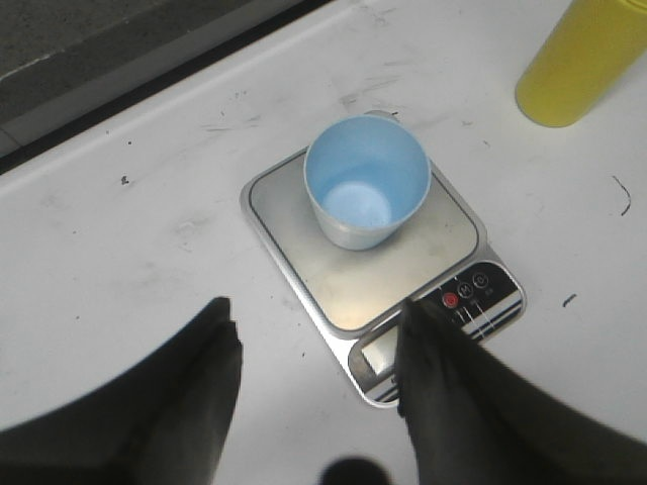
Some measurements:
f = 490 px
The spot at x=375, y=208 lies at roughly 372 millimetres from the camera.
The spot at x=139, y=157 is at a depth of 423 millimetres.
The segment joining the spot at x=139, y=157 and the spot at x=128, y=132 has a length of 26 millimetres.
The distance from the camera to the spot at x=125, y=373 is 83 millimetres.
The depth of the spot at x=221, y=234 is 402 millimetres.
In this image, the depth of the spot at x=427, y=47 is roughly 472 millimetres.
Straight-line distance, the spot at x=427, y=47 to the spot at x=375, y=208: 193 millimetres.
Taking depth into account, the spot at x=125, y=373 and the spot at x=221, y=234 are 323 millimetres apart.
